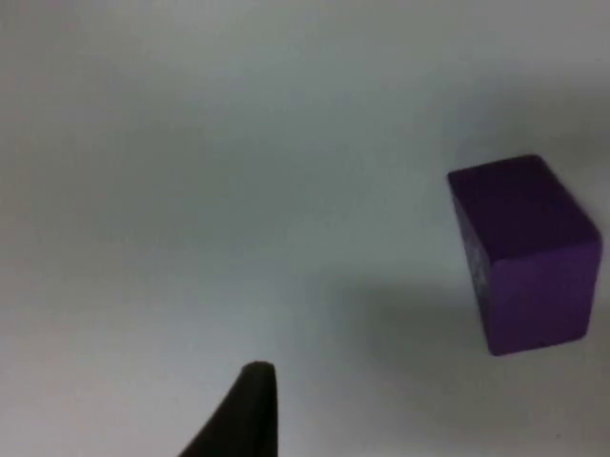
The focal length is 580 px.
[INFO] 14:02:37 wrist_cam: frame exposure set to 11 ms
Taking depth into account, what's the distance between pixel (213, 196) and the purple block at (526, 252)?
9.4 cm
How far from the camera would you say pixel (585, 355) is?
17.9 cm
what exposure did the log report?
11 ms
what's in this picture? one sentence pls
A dark purple block sits on a plain pale grey surface, with a black gripper tip poking in at the bottom edge.
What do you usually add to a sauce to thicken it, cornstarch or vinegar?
Cornstarch
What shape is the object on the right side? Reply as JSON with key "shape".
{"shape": "rectangular block"}
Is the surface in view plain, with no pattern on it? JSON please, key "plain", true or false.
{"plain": true}
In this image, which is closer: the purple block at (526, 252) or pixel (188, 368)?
the purple block at (526, 252)
